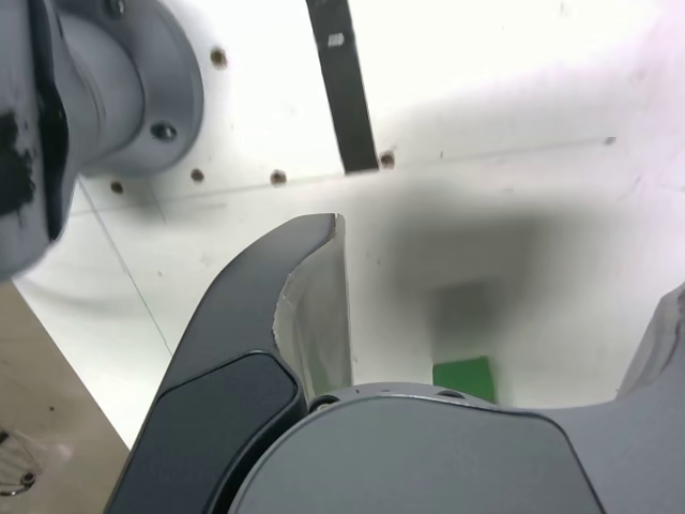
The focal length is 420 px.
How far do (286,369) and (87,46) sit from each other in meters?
0.192

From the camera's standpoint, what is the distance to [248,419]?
64 mm

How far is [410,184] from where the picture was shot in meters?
0.235

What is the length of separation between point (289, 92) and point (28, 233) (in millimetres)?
136

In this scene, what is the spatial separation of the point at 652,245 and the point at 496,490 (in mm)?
243

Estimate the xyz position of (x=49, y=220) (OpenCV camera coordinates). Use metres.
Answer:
(-0.113, -0.015, 0.162)

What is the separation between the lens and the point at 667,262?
0.235 meters

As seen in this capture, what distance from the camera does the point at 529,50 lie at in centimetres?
19.3

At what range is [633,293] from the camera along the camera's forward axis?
0.248 metres

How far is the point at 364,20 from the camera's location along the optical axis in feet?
0.647

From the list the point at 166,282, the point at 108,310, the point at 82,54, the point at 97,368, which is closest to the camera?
the point at 82,54

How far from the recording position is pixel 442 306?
0.901 feet

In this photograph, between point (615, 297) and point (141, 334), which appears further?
point (141, 334)

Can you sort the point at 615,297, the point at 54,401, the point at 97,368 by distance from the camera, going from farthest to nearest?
the point at 54,401 > the point at 97,368 > the point at 615,297

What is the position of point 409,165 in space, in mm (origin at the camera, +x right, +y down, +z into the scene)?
(39, -51, 230)

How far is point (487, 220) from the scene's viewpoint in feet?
0.783

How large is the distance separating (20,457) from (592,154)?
2576 mm

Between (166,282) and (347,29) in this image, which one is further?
(166,282)

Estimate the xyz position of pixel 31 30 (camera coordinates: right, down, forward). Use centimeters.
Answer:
(-10.8, -7.9, 14.5)

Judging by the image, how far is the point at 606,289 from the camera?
9.81 inches

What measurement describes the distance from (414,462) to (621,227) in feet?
0.763

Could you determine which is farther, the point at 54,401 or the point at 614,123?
the point at 54,401

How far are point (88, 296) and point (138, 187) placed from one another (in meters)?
0.116
